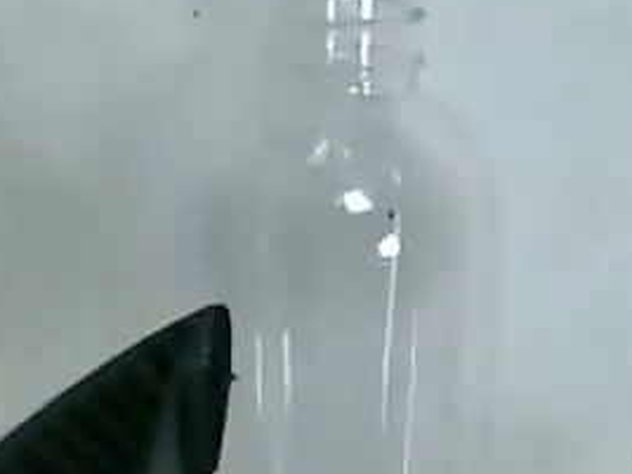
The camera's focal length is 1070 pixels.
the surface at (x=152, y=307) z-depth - 18cm.
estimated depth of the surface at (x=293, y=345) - 18cm.
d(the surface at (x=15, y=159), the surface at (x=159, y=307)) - 3cm.
